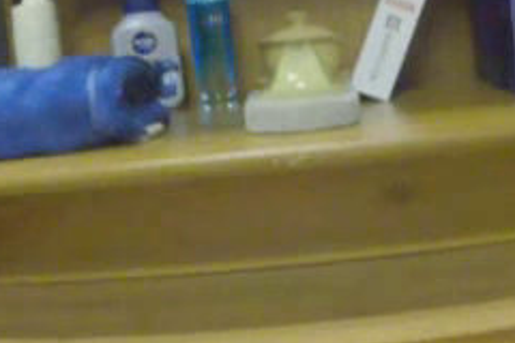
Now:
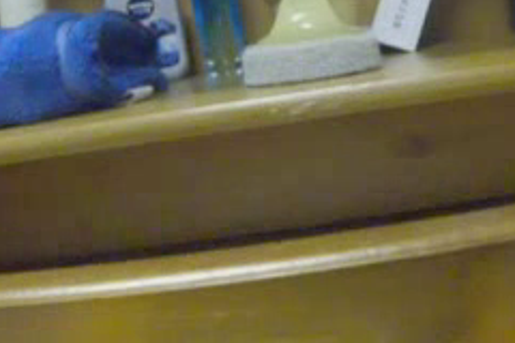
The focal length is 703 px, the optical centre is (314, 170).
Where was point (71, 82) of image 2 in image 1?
[99, 123]
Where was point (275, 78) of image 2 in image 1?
[272, 128]
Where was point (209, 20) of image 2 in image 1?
[205, 58]
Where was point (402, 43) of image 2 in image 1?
[378, 93]
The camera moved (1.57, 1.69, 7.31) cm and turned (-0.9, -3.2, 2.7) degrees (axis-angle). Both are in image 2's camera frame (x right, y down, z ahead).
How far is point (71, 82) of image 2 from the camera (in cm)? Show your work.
Match in image 1: (99, 123)
Lens distortion: too large to triangulate
Estimated depth ≈ 34.8 cm
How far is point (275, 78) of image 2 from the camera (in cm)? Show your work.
Match in image 1: (272, 128)
Lens distortion: too large to triangulate
Estimated depth ≈ 35.3 cm
